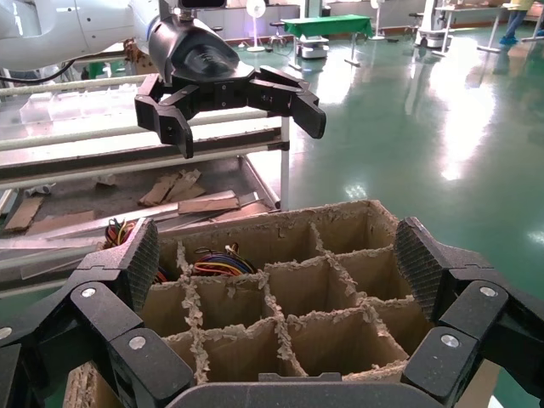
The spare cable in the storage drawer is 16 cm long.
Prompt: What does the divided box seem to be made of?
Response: Brown cardboard

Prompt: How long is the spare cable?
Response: 16 cm

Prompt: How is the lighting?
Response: The scene is well lit, with bright reflections on the shiny floor.

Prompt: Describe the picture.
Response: A black gripper is positioned over a divided cardboard box holding some colored wires, with another robot arm and a rack behind it in a room with a green floor.

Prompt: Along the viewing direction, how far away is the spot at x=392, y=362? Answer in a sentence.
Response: It's about 36.1 cm away.

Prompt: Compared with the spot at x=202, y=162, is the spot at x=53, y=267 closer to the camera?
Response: yes

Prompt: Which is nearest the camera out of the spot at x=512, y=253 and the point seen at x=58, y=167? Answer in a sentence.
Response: That would be the point seen at x=58, y=167.

